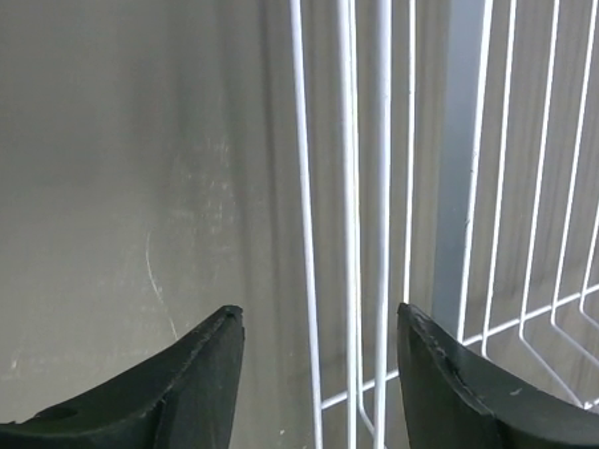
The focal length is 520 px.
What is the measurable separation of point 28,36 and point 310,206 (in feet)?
0.400

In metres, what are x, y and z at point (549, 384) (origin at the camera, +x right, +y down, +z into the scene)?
(0.194, 0.124, 0.390)

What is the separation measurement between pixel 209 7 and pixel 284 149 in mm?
61

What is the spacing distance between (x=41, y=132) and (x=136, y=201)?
3.8 centimetres

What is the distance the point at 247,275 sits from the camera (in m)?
0.226

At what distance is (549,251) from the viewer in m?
0.338

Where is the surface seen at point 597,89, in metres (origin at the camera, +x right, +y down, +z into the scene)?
(0.183, -0.083, 0.315)

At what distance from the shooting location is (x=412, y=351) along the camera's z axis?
12.0cm

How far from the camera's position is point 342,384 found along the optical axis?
0.274 meters

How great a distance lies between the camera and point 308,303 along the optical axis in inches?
9.72

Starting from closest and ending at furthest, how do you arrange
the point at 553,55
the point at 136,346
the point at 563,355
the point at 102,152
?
the point at 102,152 < the point at 136,346 < the point at 553,55 < the point at 563,355

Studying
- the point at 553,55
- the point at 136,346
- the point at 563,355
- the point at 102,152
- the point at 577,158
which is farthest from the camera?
the point at 563,355

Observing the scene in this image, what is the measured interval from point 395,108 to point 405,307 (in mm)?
123

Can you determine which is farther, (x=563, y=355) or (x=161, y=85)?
(x=563, y=355)

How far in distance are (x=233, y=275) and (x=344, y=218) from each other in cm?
5.9

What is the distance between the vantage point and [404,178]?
0.837ft

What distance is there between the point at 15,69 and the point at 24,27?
0.51 inches

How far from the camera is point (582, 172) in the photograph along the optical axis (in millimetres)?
332

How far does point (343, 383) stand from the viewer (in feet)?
0.900

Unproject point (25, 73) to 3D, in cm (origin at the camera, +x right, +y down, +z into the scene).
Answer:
(-8.5, -4.7, 16.5)

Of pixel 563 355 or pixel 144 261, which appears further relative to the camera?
pixel 563 355

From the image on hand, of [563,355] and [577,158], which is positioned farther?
[563,355]

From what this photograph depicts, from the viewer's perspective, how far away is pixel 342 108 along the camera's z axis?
22.6 cm
